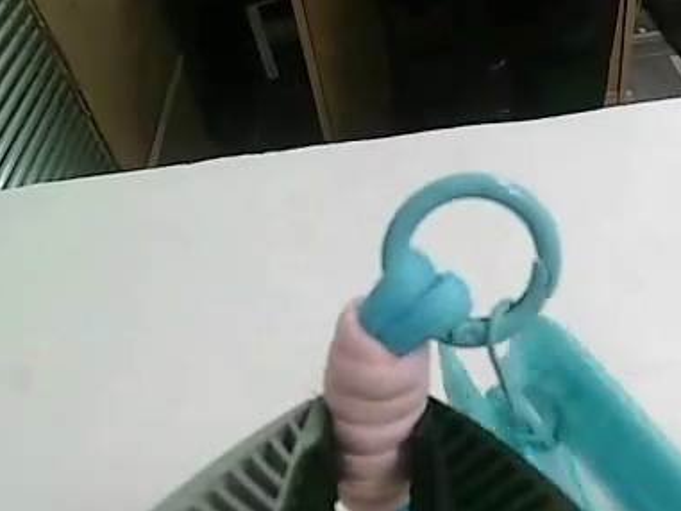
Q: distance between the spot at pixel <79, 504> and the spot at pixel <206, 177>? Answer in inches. 9.2 inches.
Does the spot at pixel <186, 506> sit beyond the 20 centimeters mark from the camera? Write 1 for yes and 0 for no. 0
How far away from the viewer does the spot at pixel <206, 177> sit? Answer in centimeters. 53.3 centimeters.
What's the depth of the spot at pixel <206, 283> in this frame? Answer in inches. 18.0 inches.
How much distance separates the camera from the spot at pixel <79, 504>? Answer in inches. 14.4 inches.
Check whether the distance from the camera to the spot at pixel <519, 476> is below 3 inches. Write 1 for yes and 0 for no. 0
